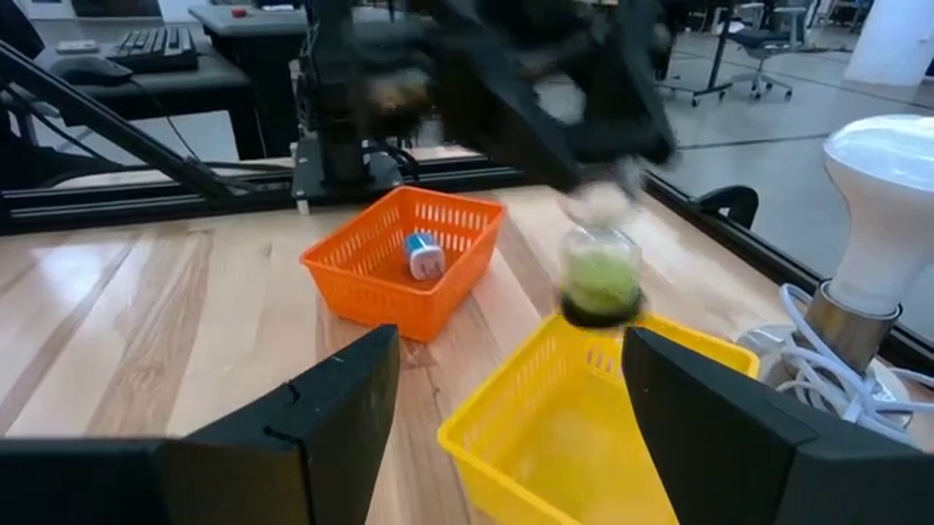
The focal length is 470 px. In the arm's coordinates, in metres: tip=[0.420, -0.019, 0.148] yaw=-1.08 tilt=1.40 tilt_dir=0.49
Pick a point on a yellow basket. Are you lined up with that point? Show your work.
Yellow basket: at (585, 423)
Where the gripper would land if it went straight down: below the picture
Gap right in the picture ≈ 0.062 m
Gap up in the picture ≈ 0.116 m
Picture right, in the arm's axes = (cos(yaw), sin(yaw)) = (cos(-1.08), sin(-1.08)) = (0.471, -0.882)
Picture up, in the arm's axes = (-sin(yaw), cos(yaw)) = (0.882, 0.471)
Move = gap right * picture right + gap up * picture up = 0.062 * (0.471, -0.882) + 0.116 * (0.882, 0.471) = (0.132, 0.000) m
Goal = tip + move = (0.420, -0.019) + (0.132, 0.000) = (0.552, -0.019) m
Length of the move = sqrt(0.132^2 + 0.000^2) = 0.132 m
Lined up (within 0.02 m)? 0.132 >= 0.02, so no
